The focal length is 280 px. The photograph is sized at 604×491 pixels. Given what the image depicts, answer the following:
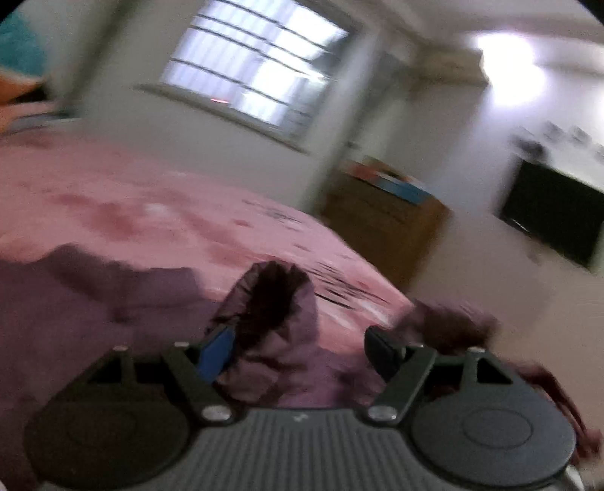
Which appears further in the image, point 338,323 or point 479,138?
point 479,138

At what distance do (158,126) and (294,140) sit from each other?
1139 millimetres

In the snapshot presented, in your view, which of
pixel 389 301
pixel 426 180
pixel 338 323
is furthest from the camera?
pixel 426 180

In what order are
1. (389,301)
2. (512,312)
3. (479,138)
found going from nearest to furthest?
(389,301) < (512,312) < (479,138)

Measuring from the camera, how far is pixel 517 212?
4.195 feet

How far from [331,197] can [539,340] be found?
6.538 ft

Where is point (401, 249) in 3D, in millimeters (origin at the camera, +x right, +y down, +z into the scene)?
(642, -87, 1807)

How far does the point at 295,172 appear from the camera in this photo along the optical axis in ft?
7.885

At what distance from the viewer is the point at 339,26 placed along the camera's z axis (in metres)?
1.936

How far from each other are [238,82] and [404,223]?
173.4 centimetres

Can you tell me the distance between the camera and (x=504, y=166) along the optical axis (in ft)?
4.739

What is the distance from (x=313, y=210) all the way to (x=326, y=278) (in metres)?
1.959

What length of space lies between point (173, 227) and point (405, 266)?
63.57 inches

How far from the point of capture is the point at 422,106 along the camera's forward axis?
2.130 m

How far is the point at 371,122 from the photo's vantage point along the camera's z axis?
2300 mm

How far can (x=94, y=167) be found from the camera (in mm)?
644

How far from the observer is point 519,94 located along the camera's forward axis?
133.0cm

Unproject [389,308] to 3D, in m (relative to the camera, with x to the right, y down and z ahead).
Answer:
(0.226, 0.120, 0.724)

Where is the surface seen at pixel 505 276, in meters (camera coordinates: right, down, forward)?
(1.162, 0.076, 1.345)

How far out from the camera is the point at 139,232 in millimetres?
456

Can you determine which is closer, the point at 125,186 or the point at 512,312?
the point at 125,186

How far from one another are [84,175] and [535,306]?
6.403 ft

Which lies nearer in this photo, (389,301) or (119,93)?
(389,301)
